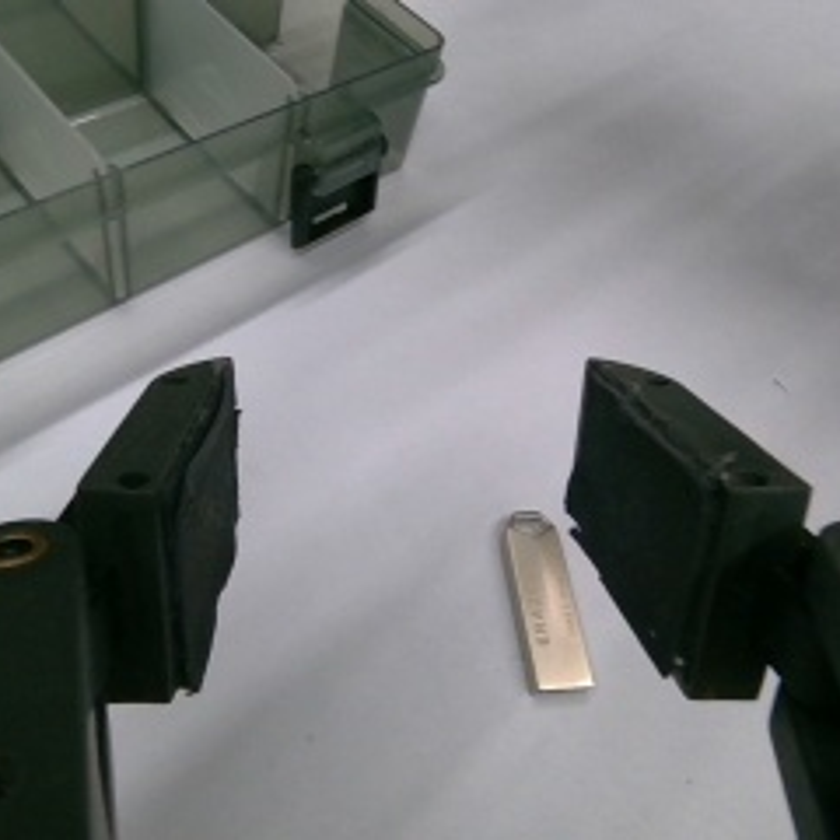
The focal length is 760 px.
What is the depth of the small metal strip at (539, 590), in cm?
15.9
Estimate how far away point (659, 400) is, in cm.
9.3
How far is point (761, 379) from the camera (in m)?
0.211
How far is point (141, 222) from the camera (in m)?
0.165
